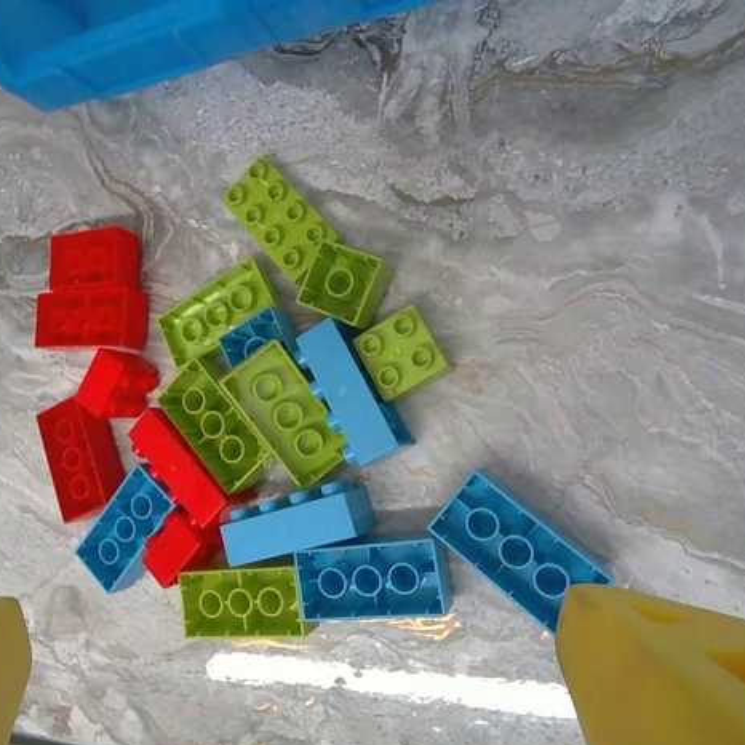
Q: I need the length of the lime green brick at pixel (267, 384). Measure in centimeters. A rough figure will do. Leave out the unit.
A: 6
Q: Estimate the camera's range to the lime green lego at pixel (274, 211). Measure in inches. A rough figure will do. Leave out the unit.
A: 12
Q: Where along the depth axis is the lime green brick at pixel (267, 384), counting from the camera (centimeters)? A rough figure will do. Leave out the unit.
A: 28
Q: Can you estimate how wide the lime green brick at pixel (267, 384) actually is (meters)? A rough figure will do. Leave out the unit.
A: 0.03
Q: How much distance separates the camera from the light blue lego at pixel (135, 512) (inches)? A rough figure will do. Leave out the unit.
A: 13
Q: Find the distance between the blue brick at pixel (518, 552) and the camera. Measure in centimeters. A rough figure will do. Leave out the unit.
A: 25
